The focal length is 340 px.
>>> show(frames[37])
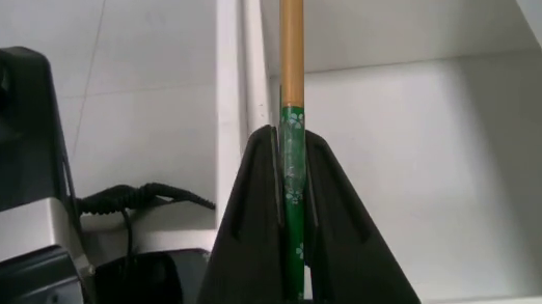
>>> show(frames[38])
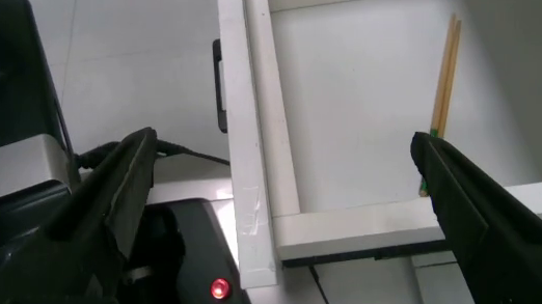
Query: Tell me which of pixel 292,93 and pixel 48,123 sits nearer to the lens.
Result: pixel 48,123
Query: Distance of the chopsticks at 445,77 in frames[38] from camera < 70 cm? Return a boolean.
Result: True
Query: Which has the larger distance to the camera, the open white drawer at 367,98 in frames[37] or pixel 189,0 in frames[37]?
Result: pixel 189,0 in frames[37]
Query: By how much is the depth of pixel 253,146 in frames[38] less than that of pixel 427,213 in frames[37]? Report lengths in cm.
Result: 16.8
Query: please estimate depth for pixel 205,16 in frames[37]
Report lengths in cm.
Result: 104.4
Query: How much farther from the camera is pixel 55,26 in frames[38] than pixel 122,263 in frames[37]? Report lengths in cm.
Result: 45.5
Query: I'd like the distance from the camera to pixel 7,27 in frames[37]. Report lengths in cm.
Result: 116.0
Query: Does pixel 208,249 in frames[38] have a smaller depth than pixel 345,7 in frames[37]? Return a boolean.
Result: False
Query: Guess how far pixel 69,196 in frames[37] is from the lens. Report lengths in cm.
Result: 34.1
